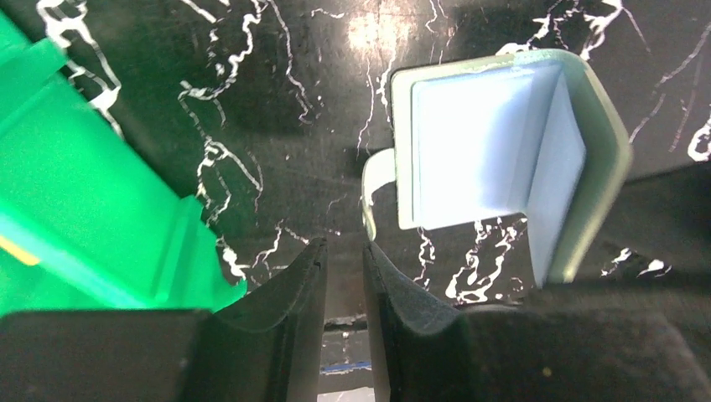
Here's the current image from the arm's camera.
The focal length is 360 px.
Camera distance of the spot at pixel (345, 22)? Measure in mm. 151 mm
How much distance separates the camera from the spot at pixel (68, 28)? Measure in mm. 141 mm
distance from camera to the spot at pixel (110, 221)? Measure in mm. 139 mm
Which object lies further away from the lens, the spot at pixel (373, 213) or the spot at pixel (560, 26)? the spot at pixel (373, 213)
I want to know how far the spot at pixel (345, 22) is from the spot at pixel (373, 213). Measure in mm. 113 mm
